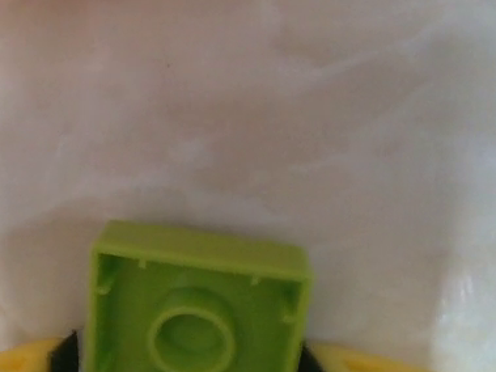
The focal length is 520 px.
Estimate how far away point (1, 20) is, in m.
0.079
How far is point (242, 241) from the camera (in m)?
0.083
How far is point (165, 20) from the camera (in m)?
0.077
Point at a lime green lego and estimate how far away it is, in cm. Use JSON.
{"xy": [199, 312], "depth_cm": 7.8}
